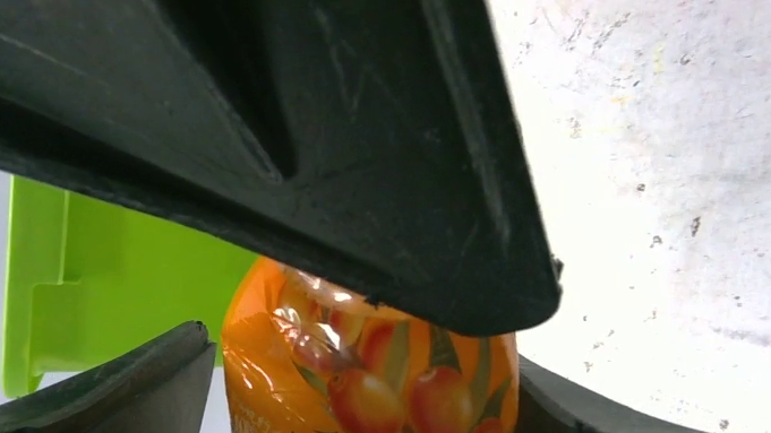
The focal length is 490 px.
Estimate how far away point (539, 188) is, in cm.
39.1
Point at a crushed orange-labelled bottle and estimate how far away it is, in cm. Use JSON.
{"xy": [373, 396], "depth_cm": 7.0}
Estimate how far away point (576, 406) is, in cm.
8.4
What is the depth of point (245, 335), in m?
0.08
